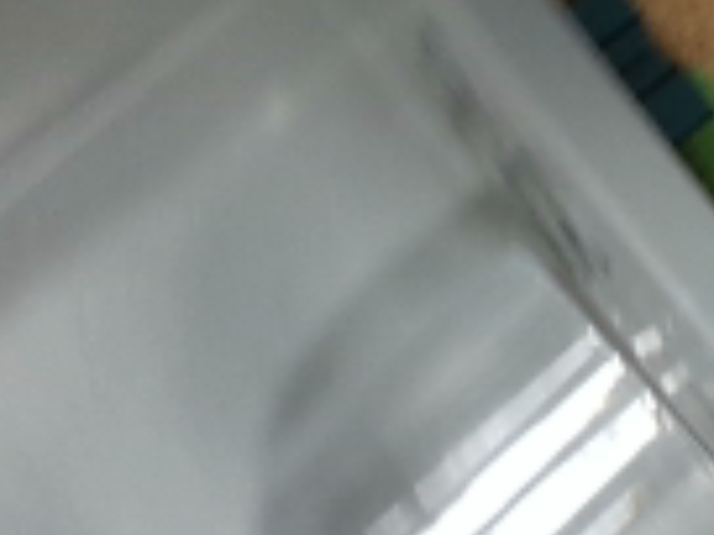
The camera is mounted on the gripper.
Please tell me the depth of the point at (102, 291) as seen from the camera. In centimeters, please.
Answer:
38.6 centimeters
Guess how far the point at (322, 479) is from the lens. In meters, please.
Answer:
0.363 meters
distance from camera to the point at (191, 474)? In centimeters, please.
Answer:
38.4 centimeters
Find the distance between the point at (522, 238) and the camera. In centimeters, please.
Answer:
36.8 centimeters
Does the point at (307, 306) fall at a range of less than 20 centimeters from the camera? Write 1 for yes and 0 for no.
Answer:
0
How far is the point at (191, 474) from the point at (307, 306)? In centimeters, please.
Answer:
4.8 centimeters
